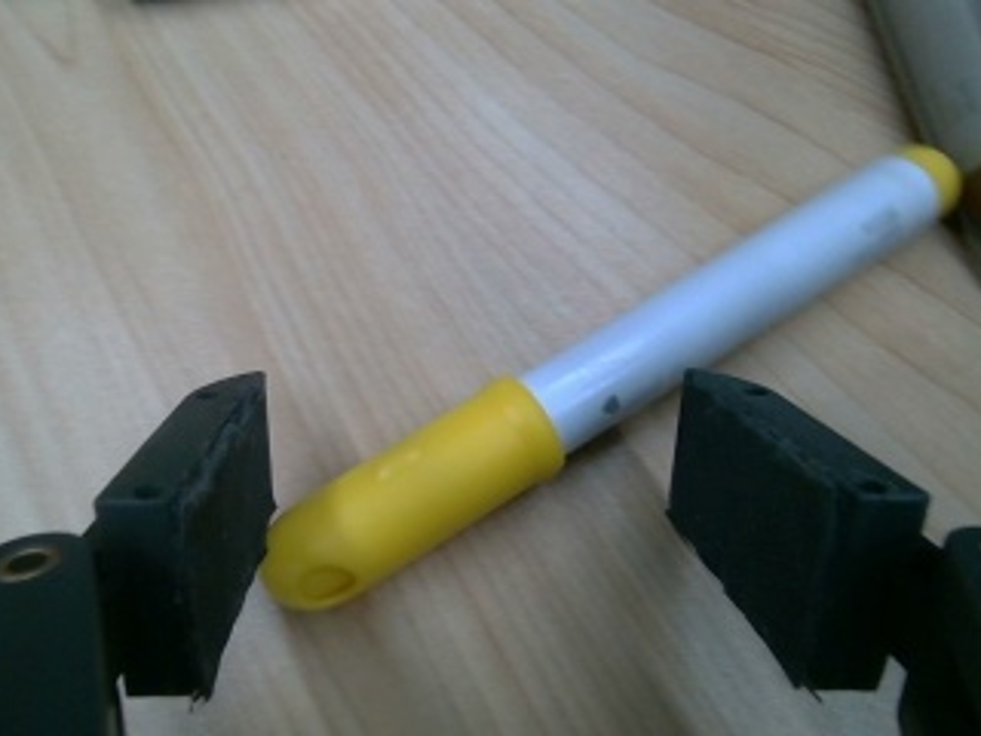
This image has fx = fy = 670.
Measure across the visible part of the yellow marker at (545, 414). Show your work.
Real size: about 14.0 cm
Opposite edges: (266, 587), (953, 163)
Apparent size = sqrt((953 - 266)^2 + (587 - 163)^2) = 807 px
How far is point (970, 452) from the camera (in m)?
0.109
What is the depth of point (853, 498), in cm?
6.0
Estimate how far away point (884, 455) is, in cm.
11.0
